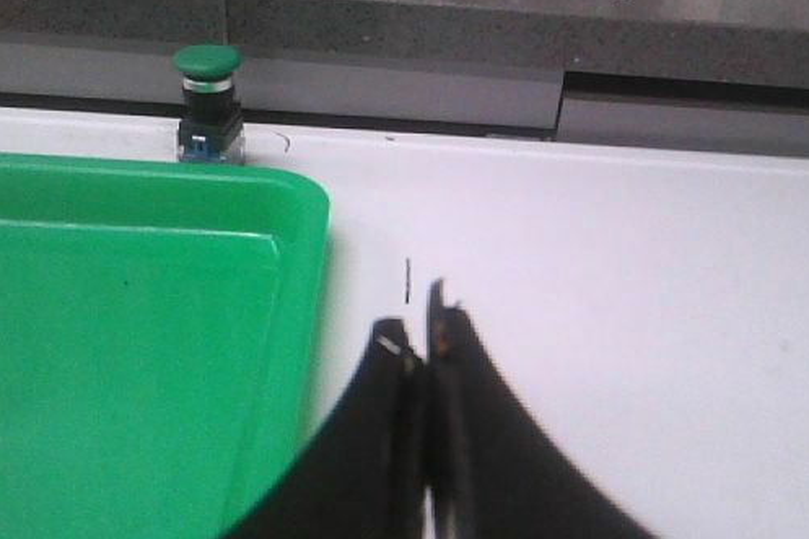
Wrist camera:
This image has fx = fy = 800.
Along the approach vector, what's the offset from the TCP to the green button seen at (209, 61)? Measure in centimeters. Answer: 34.5
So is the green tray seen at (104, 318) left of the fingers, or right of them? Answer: left
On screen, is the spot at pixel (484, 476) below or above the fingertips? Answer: below
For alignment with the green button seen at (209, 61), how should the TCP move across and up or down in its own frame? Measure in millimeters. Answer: left by 118; down by 37
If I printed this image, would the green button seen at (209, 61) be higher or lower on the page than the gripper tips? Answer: higher
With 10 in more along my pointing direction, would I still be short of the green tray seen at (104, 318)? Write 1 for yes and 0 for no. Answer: 0
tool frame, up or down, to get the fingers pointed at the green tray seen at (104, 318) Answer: down
